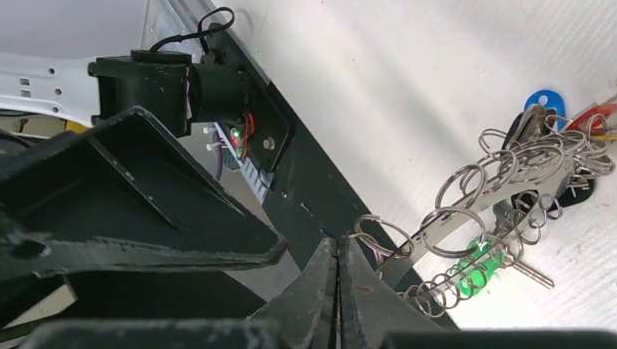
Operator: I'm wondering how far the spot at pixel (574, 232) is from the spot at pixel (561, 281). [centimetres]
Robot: 3.1cm
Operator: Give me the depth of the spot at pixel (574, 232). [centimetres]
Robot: 23.0cm
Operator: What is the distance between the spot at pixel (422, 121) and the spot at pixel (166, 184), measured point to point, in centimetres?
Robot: 19.7cm
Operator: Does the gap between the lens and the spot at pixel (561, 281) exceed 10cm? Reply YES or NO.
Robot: YES
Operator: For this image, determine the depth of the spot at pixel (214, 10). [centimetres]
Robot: 52.4cm
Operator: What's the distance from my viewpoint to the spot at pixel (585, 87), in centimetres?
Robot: 21.9cm
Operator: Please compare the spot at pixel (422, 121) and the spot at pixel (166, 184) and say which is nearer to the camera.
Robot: The spot at pixel (166, 184)
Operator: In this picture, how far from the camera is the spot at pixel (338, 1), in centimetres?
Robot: 36.2cm
